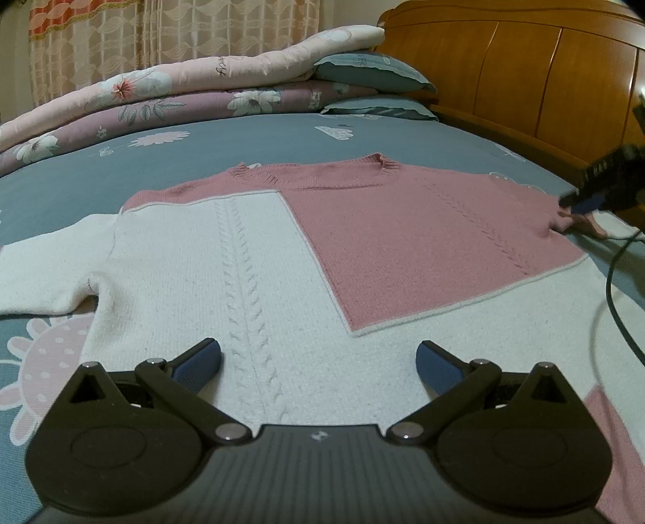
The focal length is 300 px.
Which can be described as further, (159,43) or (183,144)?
(159,43)

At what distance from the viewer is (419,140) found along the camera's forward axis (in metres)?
0.596

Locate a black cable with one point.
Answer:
[609, 292]

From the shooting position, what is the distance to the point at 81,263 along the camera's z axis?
191 mm

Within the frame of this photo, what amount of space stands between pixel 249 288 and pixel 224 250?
0.050m

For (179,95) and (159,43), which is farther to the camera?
(159,43)

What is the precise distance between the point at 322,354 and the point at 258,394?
0.125 feet

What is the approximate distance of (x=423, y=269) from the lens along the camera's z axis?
0.207 metres

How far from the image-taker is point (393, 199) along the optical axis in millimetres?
303

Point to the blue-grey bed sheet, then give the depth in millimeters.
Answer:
(202, 133), 587 millimeters

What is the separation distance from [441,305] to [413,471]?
0.143 metres

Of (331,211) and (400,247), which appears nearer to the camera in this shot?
(400,247)

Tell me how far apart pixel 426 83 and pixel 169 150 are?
2.980ft

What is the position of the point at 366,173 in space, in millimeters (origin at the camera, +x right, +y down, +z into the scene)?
(60, -126, 366)

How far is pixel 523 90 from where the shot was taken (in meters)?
0.590

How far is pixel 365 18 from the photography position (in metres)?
1.461

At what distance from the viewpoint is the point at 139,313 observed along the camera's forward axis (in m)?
0.158

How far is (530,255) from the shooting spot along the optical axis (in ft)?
0.756

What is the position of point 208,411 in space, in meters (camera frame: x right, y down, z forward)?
(-0.029, 0.036, 0.069)

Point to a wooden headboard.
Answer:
(544, 69)
